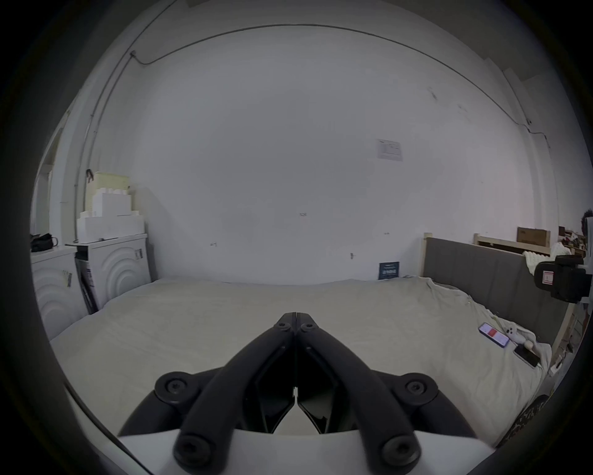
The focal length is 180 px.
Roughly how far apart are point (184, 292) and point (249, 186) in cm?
80.1

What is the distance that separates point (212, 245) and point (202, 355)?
862 millimetres

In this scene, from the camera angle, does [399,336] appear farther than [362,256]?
No

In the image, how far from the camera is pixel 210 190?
1126 millimetres

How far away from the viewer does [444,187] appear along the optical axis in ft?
3.699

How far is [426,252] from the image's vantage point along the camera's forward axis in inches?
42.17

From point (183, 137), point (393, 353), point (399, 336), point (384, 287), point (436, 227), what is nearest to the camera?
point (393, 353)

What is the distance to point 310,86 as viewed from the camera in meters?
1.035

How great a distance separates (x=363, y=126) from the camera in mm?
1080

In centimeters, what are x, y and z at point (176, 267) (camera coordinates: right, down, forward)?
(-97.0, 23.4, 118.0)

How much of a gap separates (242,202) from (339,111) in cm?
98.7

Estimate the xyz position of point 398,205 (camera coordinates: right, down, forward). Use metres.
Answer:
(0.749, -0.240, 1.146)

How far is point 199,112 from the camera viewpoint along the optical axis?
1046 millimetres

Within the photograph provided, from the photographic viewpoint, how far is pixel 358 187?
113.3 cm

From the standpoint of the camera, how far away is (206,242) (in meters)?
1.164

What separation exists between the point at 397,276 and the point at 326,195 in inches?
32.51

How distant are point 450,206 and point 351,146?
1.046 m

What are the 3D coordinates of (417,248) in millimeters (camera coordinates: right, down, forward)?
(953, 79, 1178)

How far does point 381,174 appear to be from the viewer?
1.122 meters

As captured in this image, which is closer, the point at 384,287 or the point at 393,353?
the point at 393,353

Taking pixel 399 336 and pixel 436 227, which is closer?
pixel 399 336

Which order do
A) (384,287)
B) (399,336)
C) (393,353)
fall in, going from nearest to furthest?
(393,353)
(399,336)
(384,287)

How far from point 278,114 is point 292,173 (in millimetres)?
478
